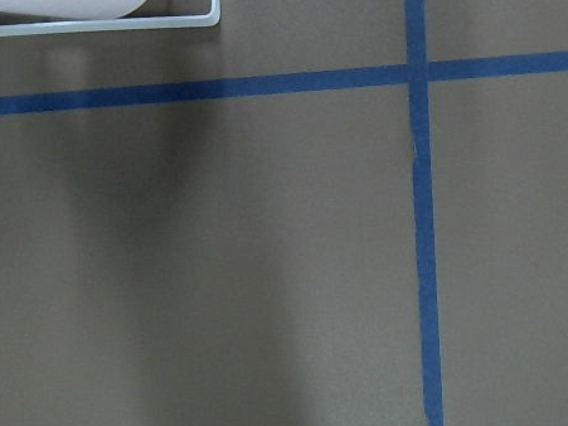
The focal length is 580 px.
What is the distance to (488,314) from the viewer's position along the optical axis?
0.305m

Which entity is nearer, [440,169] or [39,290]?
[440,169]

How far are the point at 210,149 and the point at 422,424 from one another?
18.6 centimetres

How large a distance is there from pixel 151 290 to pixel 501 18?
0.764 feet

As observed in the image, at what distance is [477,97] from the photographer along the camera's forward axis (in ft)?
0.982

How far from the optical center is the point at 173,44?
310 millimetres

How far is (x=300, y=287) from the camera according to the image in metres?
0.313

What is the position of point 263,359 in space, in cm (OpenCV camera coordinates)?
(-1.1, 8.0, 31.7)

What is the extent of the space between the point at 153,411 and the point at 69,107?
0.568ft

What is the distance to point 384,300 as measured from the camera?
0.310 meters

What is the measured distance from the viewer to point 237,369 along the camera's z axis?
0.318 metres

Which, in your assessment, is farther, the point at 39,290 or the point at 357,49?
the point at 39,290

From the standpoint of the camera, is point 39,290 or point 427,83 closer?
point 427,83

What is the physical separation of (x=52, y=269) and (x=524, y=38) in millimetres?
279

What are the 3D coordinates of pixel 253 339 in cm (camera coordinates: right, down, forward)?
(-1.6, 6.9, 31.7)

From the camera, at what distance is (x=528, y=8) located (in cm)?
29.4

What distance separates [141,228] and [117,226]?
1.3 centimetres

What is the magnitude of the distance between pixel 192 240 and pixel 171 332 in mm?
52

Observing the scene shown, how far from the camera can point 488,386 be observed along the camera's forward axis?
308mm

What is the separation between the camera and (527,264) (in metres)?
0.302

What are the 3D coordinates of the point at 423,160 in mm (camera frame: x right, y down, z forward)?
(73, -27, 303)
